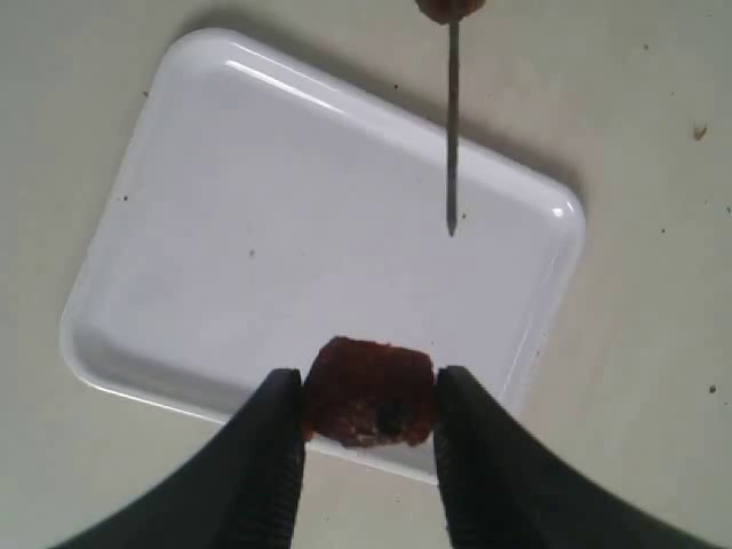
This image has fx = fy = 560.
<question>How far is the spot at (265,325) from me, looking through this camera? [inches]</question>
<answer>12.4</answer>
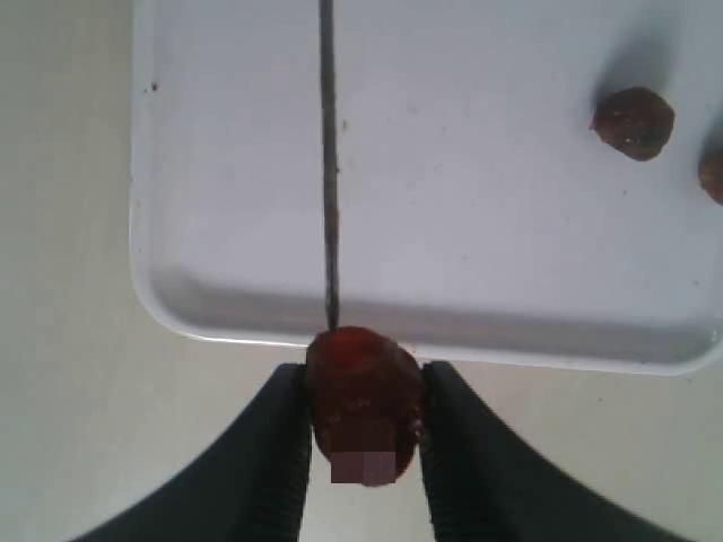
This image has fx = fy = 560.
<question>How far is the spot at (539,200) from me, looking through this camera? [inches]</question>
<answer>9.1</answer>
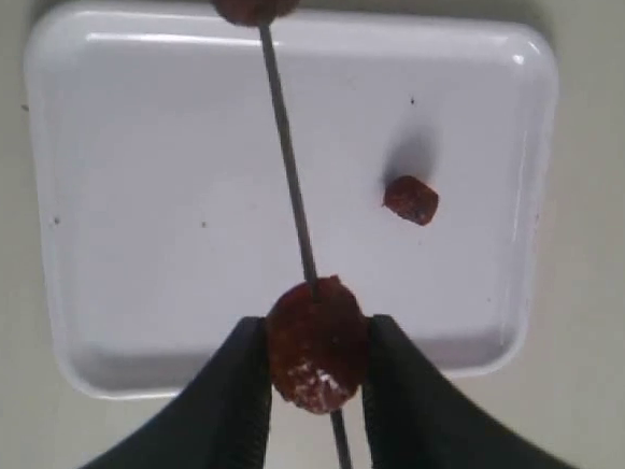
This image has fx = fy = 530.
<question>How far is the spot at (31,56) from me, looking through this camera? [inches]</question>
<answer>9.2</answer>
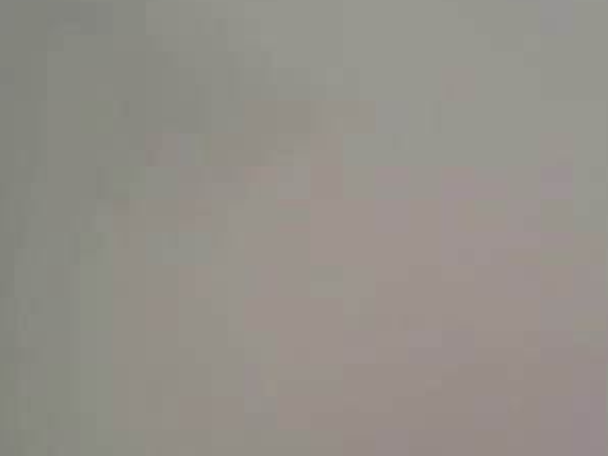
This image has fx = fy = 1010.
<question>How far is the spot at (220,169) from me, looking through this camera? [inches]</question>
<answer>13.6</answer>
